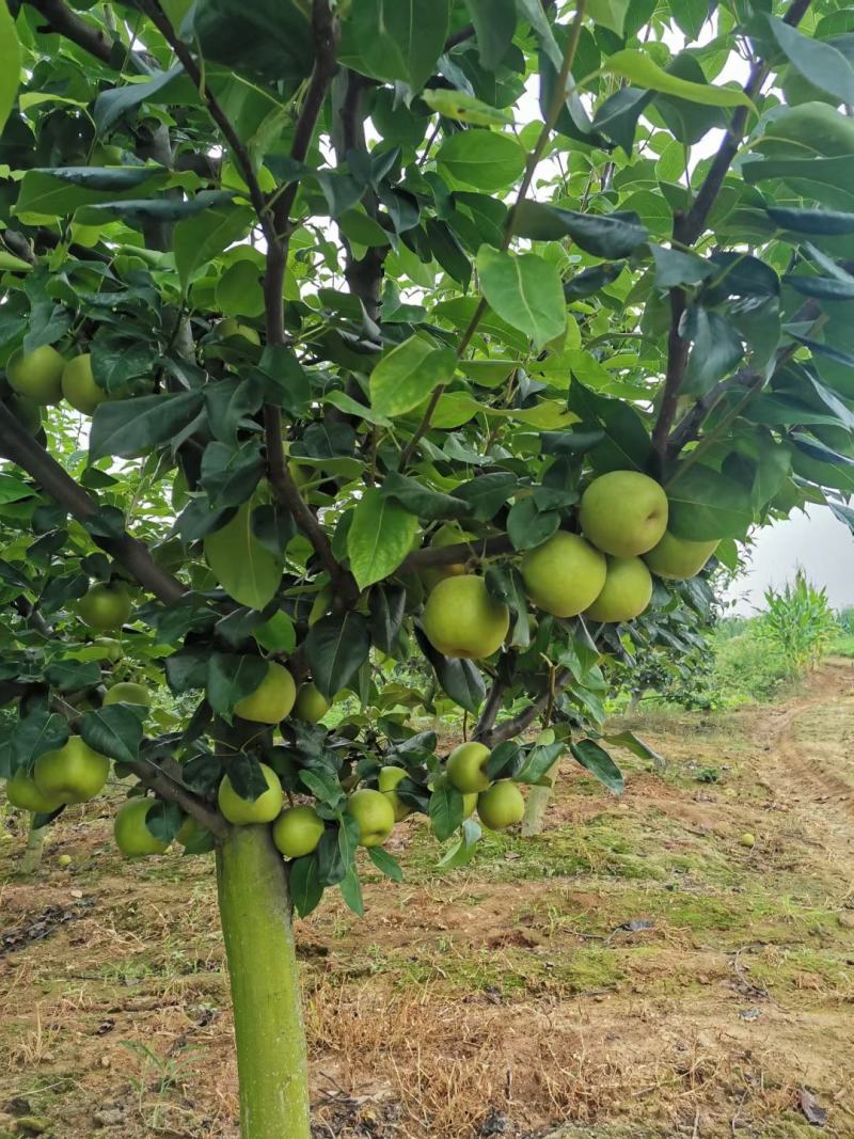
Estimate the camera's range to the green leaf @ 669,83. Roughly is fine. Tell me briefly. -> The depth is 840mm.
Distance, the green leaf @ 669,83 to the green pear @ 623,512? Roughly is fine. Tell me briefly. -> Straight line: 399mm.
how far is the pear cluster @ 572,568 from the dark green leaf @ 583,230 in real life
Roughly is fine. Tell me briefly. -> 355mm or so.
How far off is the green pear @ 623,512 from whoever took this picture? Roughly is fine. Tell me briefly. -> Approximately 1100mm.
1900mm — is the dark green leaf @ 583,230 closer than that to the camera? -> Yep.
